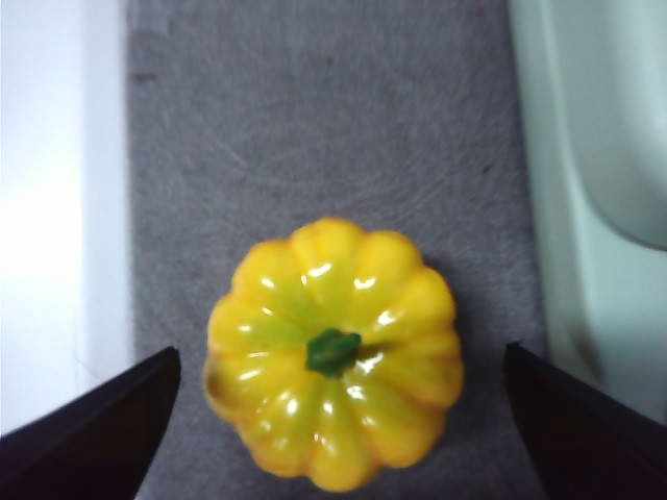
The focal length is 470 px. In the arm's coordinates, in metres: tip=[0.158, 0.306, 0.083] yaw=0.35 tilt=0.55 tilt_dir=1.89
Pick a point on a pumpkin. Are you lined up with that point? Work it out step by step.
Pumpkin: at (287, 416)
Spot straight below the gripper: (345, 361)
Error right in the image ≈ -0.014 m
Error up in the image ≈ -0.013 m
Image right, in the arm's axes = (cos(yaw), sin(yaw)) = (cos(0.35), sin(0.35)) = (0.939, 0.343)
Image up, in the arm's axes = (-sin(yaw), cos(yaw)) = (-0.343, 0.939)
Move = error right × image right + error up × image up = -0.014 × (0.939, 0.343) + (-0.013) × (-0.343, 0.939) = (-0.009, -0.017) m
Target = tip + move = (0.158, 0.306) + (-0.009, -0.017) = (0.149, 0.289) m
Distance to move = √((-0.009)² + (-0.017)²) = 0.019 m
Lined up (within 0.02 m)? 0.019 < 0.02, so yes
